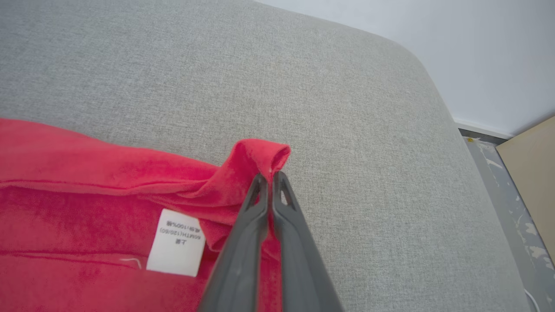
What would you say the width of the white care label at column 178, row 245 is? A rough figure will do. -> That'd be about 3 cm.
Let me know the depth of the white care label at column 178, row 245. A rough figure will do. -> Approximately 12 cm.
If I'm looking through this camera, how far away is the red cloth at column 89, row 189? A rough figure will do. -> 12 cm from the camera.
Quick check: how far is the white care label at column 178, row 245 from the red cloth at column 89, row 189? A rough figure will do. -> Close to 6 cm.
